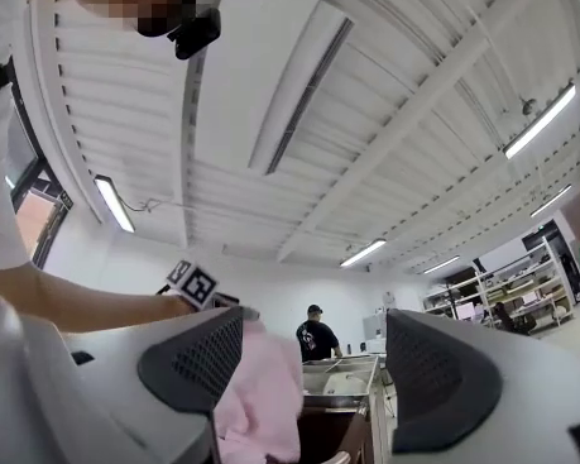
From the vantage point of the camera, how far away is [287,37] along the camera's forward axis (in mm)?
783

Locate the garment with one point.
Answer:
(255,419)

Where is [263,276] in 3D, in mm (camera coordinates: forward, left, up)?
(4045, 564, -935)

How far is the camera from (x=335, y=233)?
3.482 m

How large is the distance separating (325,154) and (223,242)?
8.876 feet

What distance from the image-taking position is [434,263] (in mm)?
4542

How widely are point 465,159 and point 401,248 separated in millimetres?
2797

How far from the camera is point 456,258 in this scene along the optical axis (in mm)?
4114

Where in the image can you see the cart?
[322,438]

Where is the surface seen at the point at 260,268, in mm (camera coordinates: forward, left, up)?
(4092, 622, -783)

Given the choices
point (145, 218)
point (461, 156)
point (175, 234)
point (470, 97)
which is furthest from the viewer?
point (175, 234)

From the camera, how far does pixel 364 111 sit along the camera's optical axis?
58.13 inches

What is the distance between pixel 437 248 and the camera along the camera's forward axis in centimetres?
410.5

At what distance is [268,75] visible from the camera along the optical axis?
39.20 inches

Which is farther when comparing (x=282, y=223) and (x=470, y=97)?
(x=282, y=223)

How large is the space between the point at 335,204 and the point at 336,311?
2.888m

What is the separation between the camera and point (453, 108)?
1.263 m

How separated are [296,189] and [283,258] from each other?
191.6cm

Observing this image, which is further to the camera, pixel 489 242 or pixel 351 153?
pixel 489 242
